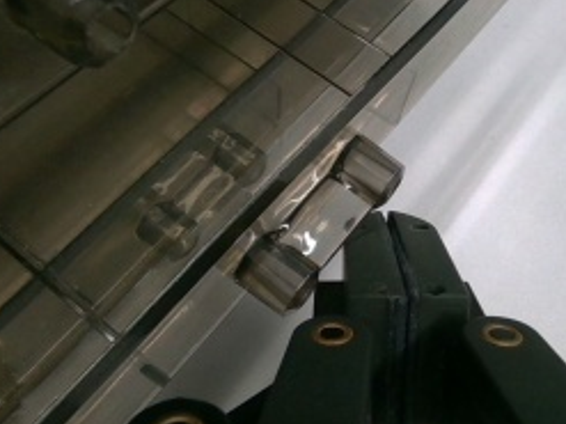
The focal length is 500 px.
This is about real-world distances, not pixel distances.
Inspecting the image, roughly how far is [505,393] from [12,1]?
2.82 inches

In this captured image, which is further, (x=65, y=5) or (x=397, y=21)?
(x=397, y=21)

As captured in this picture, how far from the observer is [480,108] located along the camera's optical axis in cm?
16.4

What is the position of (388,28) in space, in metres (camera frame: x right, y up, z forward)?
(0.037, 0.064, 0.171)

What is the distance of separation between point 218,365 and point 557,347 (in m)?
0.09

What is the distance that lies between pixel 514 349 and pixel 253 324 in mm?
77

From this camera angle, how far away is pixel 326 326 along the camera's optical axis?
0.07 metres

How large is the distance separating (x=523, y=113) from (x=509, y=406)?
13.7cm

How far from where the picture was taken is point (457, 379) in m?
0.07

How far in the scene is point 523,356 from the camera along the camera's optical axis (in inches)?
2.39

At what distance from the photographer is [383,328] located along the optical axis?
0.07m

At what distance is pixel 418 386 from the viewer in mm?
72

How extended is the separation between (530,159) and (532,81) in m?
0.03

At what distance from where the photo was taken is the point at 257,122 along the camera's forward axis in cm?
13.8

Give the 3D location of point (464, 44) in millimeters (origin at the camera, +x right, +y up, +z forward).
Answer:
(66, 61, 176)

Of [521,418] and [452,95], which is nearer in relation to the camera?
[521,418]

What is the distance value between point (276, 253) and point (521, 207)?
0.10 m

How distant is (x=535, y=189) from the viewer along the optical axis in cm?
15.2

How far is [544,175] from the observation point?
6.08 inches

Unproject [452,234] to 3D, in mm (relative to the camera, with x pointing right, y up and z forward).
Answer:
(51, -7, 145)
